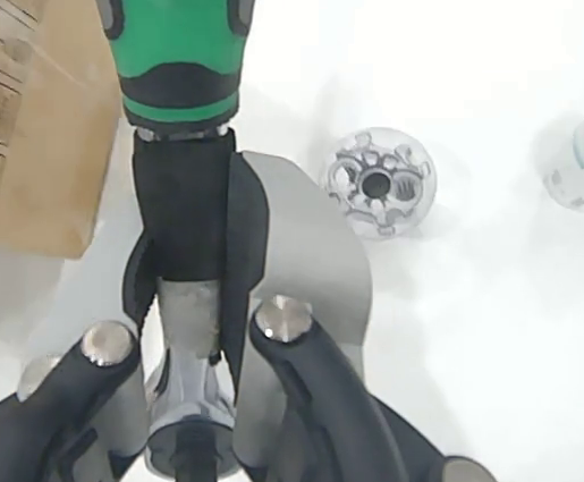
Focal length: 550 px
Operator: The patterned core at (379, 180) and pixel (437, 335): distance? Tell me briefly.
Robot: A straight line from the patterned core at (379, 180) to pixel (437, 335) would be 0.098 m long.
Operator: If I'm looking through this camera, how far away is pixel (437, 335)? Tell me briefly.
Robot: Looking through the camera, pixel (437, 335) is about 0.333 m away.
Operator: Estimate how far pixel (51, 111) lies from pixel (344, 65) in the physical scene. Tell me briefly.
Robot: Pixel (344, 65) and pixel (51, 111) sit about 0.189 m from each other.
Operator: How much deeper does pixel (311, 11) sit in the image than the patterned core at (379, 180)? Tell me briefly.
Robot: Relative to the camera, pixel (311, 11) is deeper than the patterned core at (379, 180) by 0.067 m.
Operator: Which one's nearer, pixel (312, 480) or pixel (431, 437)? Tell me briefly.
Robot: From the camera's viewpoint, the closer of pixel (312, 480) and pixel (431, 437) is pixel (312, 480).
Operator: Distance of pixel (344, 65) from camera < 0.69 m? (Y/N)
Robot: Y
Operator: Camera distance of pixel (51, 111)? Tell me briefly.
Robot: Looking through the camera, pixel (51, 111) is about 0.317 m away.
